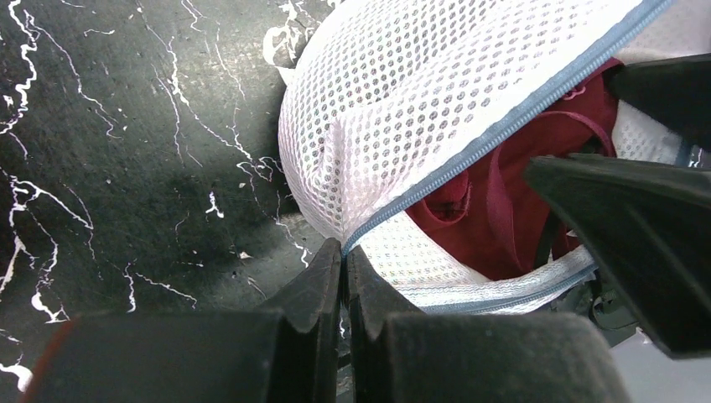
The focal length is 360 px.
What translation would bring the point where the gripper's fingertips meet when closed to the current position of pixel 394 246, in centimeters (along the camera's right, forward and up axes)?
(2.1, 0.3, 0.0)

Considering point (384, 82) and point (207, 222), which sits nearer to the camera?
point (384, 82)

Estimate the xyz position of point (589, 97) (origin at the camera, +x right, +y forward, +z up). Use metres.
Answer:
(0.116, 0.173, 0.052)

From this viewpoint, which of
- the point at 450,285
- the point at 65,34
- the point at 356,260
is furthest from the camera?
the point at 65,34

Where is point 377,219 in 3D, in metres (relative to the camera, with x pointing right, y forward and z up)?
(0.010, 0.121, -0.005)

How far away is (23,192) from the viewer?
0.583 ft

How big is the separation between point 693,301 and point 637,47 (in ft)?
0.387

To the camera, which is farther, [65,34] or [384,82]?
[65,34]

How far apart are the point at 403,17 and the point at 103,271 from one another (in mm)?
198

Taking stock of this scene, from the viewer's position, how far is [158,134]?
19.3 centimetres

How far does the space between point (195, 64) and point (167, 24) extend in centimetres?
2.2

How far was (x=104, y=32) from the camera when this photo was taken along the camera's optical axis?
177 millimetres

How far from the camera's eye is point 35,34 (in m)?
0.168

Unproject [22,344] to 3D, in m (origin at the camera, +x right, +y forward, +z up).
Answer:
(-0.173, 0.189, -0.074)

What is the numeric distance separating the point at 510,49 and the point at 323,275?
8.8cm

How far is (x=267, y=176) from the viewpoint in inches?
8.49

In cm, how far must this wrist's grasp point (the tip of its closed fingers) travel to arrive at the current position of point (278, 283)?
9.7

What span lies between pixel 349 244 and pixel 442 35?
8.0 cm

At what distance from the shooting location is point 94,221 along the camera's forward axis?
19.0cm

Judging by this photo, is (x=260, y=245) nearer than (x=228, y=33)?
No

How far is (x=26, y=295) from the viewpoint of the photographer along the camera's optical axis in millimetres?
186

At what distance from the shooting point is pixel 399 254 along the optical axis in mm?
152

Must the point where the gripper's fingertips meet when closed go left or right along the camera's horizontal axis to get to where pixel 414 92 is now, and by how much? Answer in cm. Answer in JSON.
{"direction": "right", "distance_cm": 2.4}

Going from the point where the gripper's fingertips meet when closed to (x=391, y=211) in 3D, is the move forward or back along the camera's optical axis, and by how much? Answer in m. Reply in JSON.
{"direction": "back", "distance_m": 0.030}

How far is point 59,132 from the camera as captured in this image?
0.178 metres

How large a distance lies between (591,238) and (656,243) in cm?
2.0

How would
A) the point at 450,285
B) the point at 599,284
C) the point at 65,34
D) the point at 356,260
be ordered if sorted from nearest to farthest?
the point at 356,260, the point at 450,285, the point at 65,34, the point at 599,284
